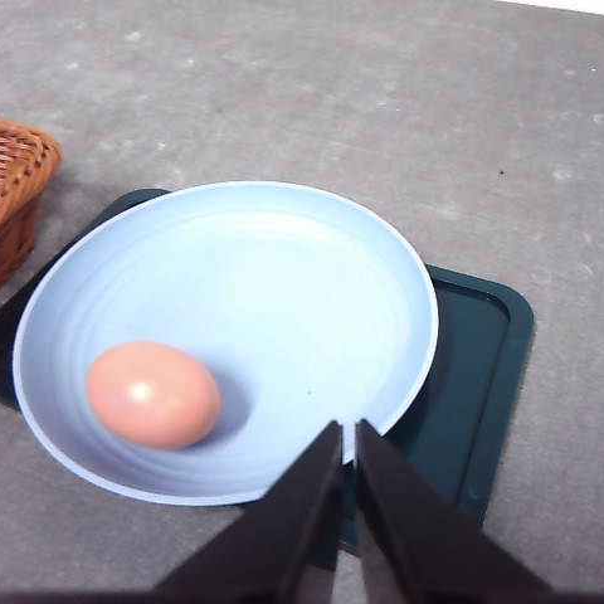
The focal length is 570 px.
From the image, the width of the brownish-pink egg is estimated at 56 mm.
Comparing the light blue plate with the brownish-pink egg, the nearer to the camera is the brownish-pink egg.
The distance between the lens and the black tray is 263 mm.
